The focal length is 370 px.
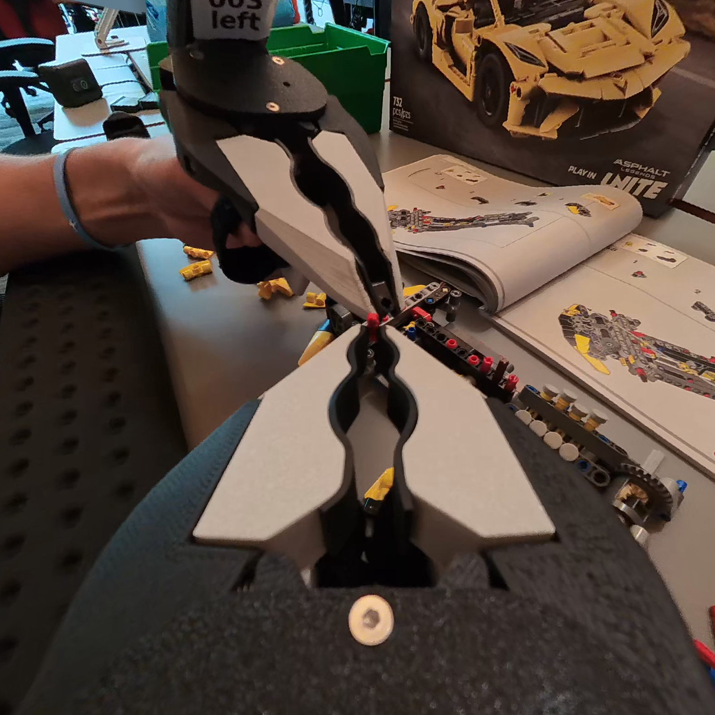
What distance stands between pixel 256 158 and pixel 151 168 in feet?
0.314

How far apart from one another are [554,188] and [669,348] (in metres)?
0.215

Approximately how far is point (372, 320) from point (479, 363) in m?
0.084

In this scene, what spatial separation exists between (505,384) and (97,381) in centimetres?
24.0

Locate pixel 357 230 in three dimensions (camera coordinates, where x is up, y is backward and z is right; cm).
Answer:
(5.7, -16.7, 0.1)

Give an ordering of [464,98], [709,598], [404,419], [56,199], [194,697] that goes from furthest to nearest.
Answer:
[464,98] → [56,199] → [709,598] → [404,419] → [194,697]

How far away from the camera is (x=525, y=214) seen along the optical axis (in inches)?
12.42

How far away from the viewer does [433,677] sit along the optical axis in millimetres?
43

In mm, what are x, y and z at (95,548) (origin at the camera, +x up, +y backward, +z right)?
(-84, -167, -114)

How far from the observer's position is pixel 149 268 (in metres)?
0.353

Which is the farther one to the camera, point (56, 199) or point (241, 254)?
point (56, 199)

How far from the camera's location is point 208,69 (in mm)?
177

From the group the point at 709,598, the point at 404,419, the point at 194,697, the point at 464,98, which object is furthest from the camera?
the point at 464,98

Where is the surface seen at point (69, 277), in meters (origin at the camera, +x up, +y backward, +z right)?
(0.064, -0.310, -0.228)

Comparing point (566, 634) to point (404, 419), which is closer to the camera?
point (566, 634)

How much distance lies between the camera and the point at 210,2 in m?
0.170

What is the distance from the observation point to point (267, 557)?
61mm

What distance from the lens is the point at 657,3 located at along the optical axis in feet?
0.935

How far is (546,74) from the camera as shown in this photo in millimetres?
366

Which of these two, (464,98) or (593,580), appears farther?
(464,98)

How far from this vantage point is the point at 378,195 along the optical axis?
0.175m

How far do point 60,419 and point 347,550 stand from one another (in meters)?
0.177

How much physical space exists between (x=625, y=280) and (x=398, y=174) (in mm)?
288
